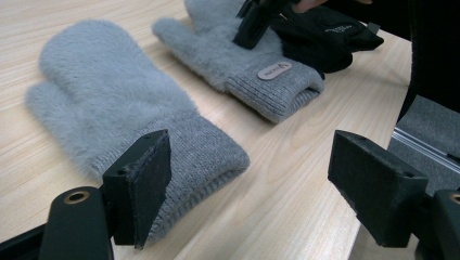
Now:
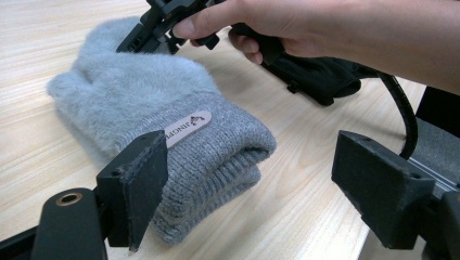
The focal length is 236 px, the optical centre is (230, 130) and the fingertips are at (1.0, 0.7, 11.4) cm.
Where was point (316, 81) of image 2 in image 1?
[306, 57]
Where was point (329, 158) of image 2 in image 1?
[322, 138]
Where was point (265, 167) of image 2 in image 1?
[254, 151]
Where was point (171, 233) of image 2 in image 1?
[152, 229]
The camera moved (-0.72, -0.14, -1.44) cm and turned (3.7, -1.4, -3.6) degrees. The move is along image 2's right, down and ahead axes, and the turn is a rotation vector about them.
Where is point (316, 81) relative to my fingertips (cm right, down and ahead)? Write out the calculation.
Same point in image 1: (306, 57)
Lens distortion: small
Corrected for the turn = (306, 57) rotated by (-3.7, 1.4, 3.6) degrees = (315, 78)
Disparity in y = 78 - 81 = -3 px, too small to triangulate
Estimated depth ≈ 29.6 cm
Right of the camera = (x - centre x) × depth / focal length = (316 - 230) × 29.6 / 236 = 10.8 cm
Down from the camera = (y - centre y) × depth / focal length = (81 - 130) × 29.6 / 236 = -6.1 cm
From the fingertips = (right, down, depth) - fingertips = (10.8, -6.1, 29.6) - (1.0, 0.7, 11.4) = (9.8, -6.8, 18.2) cm
Between the fingers? no
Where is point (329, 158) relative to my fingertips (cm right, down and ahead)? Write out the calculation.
Same point in image 1: (322, 138)
Lens distortion: small
Corrected for the turn = (322, 138) rotated by (-3.7, 1.4, 3.6) degrees = (328, 160)
Disparity in y = 160 - 158 = 2 px, too small to triangulate
Estimated depth ≈ 22.7 cm
Right of the camera = (x - centre x) × depth / focal length = (329 - 230) × 22.7 / 236 = 9.5 cm
Down from the camera = (y - centre y) × depth / focal length = (158 - 130) × 22.7 / 236 = 2.7 cm
From the fingertips = (right, down, depth) - fingertips = (9.5, 2.7, 22.7) - (1.0, 0.7, 11.4) = (8.5, 2.0, 11.3) cm
Between the fingers? no
